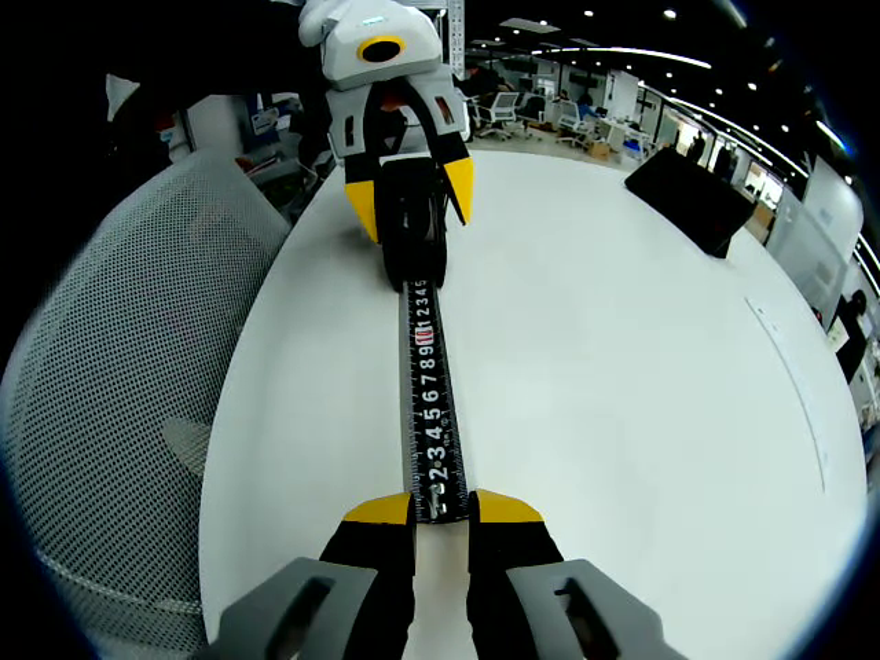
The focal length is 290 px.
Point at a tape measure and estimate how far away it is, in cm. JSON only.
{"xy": [437, 484], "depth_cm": 11.6}
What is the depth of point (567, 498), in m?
0.124
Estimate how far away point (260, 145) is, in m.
1.634
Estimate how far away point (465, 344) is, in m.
0.181
